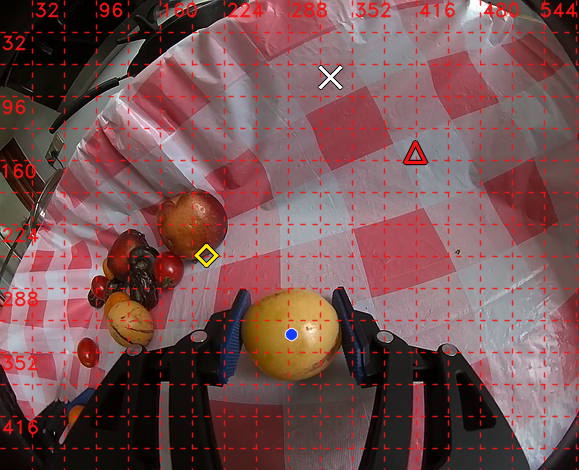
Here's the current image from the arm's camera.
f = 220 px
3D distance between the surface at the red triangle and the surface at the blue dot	0.148 metres
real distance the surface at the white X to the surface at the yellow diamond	0.183 metres
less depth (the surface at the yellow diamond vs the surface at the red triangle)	the surface at the red triangle
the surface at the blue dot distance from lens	0.084 metres
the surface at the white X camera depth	0.128 metres
